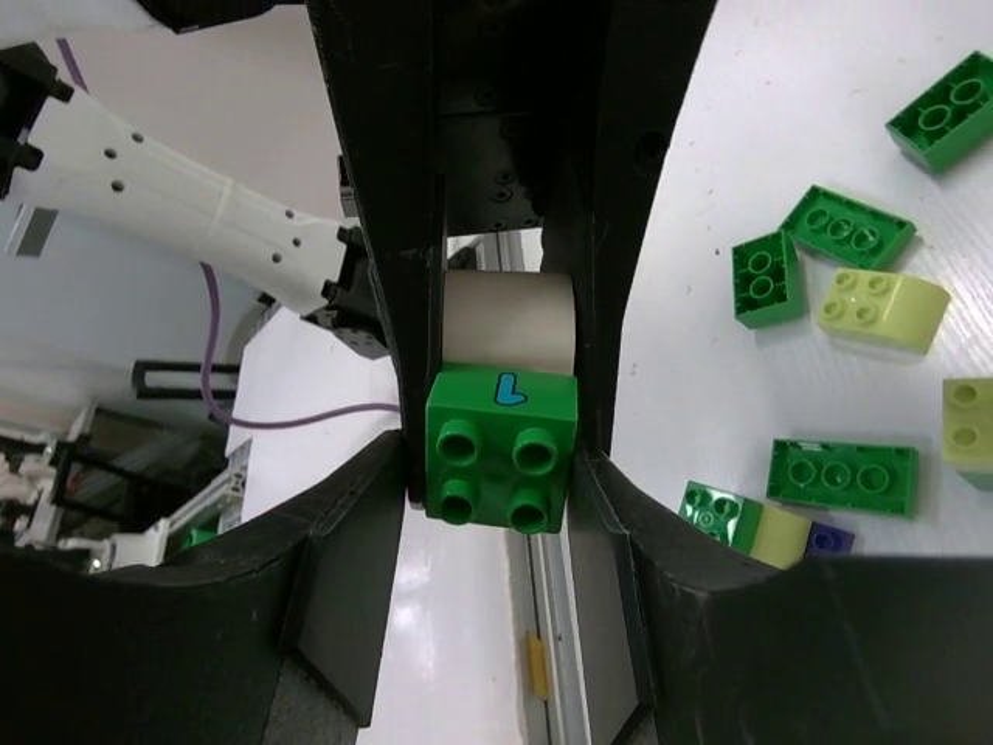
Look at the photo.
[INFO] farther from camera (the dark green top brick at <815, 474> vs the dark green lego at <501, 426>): dark green top brick
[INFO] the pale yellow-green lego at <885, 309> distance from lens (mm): 287
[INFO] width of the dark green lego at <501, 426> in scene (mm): 31
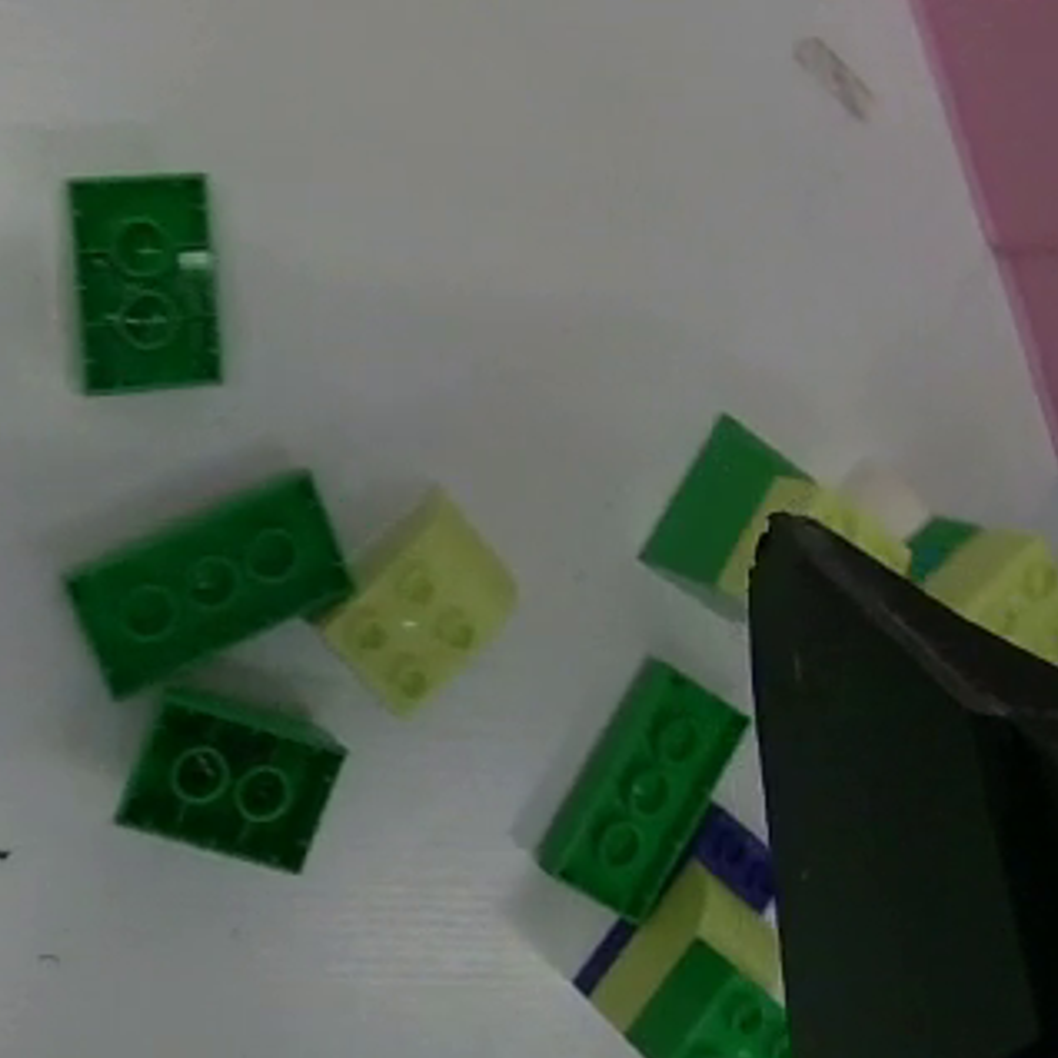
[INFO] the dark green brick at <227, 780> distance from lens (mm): 300
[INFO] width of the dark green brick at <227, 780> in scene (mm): 46
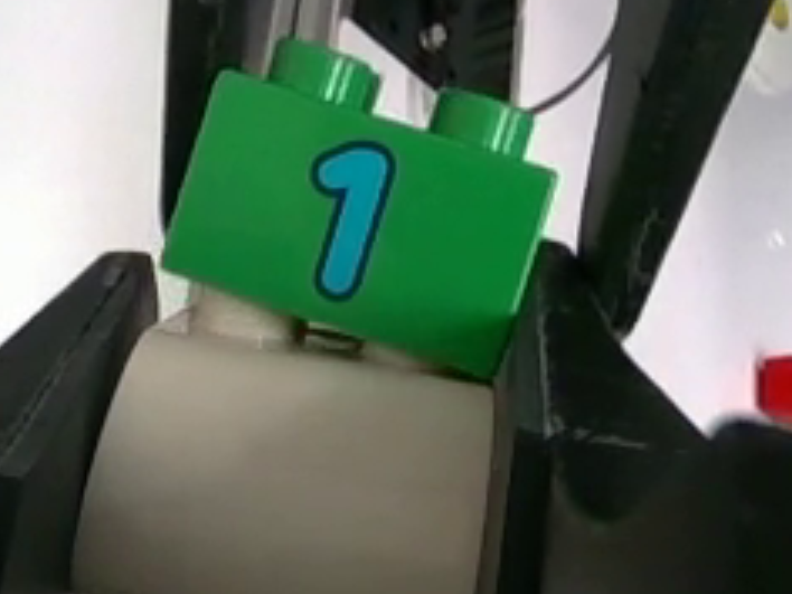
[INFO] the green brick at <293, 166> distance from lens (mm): 116
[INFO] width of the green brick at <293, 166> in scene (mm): 19
